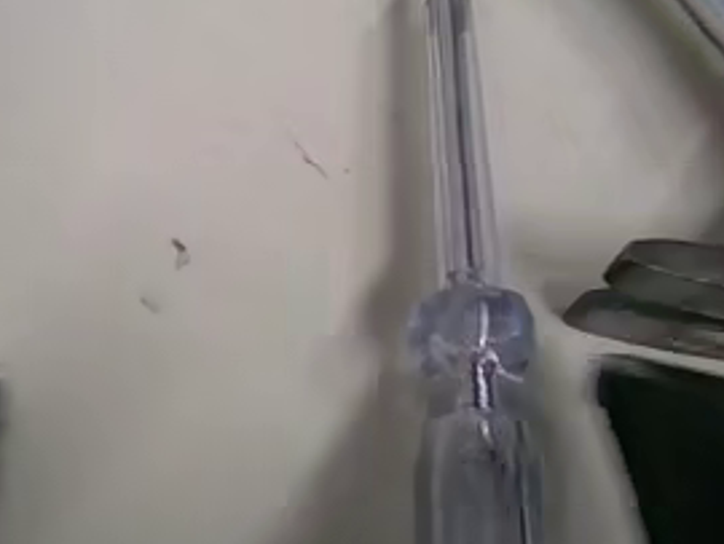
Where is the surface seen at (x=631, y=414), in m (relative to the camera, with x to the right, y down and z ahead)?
(0.024, 0.013, 0.100)

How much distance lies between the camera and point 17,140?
0.359 ft

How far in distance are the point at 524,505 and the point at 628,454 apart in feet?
0.036

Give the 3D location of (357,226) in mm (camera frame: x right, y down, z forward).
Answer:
(-1, -5, 114)

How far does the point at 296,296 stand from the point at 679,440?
3.9 centimetres

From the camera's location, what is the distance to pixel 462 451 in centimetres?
9.8

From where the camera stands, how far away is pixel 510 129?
0.122 meters

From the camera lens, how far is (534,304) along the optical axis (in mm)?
114

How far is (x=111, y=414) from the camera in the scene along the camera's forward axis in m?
0.100

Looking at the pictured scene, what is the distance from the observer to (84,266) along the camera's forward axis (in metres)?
0.106

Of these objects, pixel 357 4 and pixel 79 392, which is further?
pixel 357 4

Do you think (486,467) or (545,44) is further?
(545,44)

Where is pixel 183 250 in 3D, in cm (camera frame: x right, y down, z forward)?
(-1.9, -0.2, 10.9)

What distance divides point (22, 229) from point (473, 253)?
47 millimetres

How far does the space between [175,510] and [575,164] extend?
5.8 cm

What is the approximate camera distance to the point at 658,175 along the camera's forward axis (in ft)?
0.403

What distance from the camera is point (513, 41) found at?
127mm

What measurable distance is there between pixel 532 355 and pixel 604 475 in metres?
0.014

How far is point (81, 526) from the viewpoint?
0.095 meters
